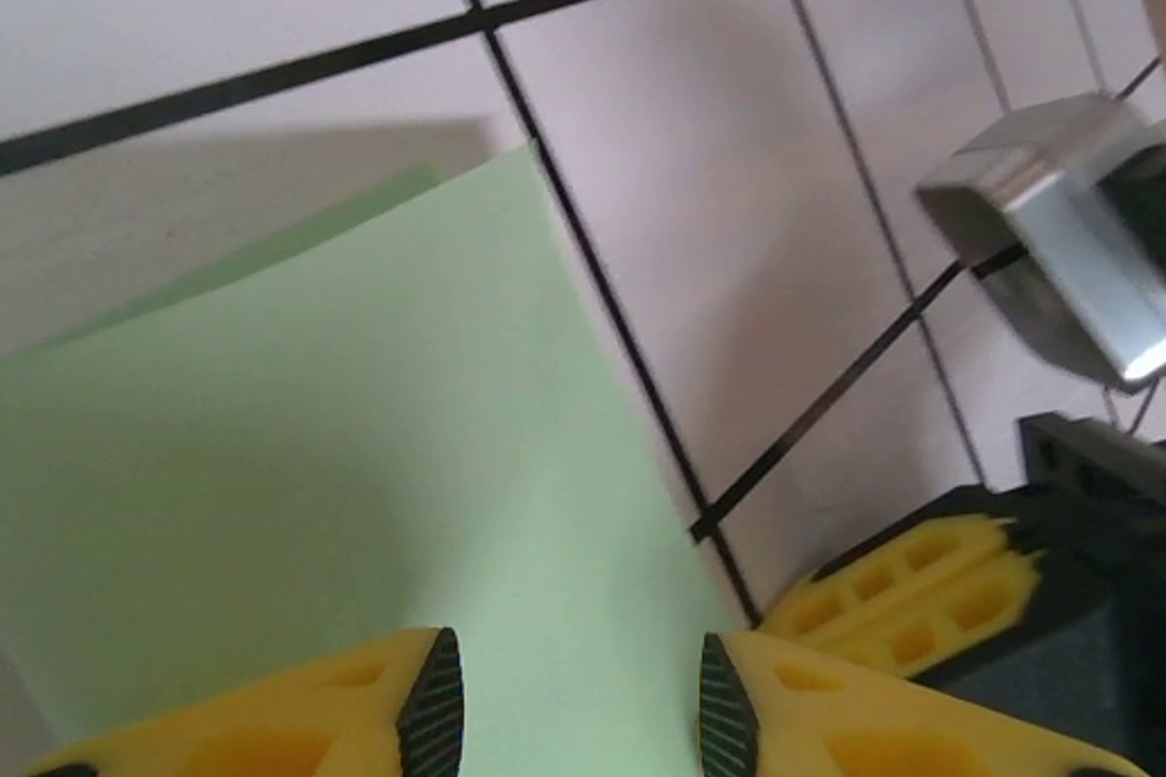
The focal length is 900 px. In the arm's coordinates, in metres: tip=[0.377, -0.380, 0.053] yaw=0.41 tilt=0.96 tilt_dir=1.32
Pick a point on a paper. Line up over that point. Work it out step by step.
Paper: at (379, 436)
Spot straight below the gripper: (382, 644)
Offset right in the picture ~ -0.003 m
Offset up in the picture ~ 0.029 m
Picture right, in the arm's axes = (cos(yaw), sin(yaw)) = (cos(0.41), sin(0.41)) = (0.917, 0.399)
Picture up, in the arm's axes = (-sin(yaw), cos(yaw)) = (-0.399, 0.917)
Move = offset right * picture right + offset up * picture up = -0.003 * (0.917, 0.399) + 0.029 * (-0.399, 0.917) = (-0.014, 0.025) m
New position = tip + move = (0.377, -0.380) + (-0.014, 0.025) = (0.363, -0.355) m
Length of the move = sqrt((-0.014)**2 + 0.025**2) = 0.029 m
Lined up to begin with (within 0.02 m)? 0.029 >= 0.02, so no
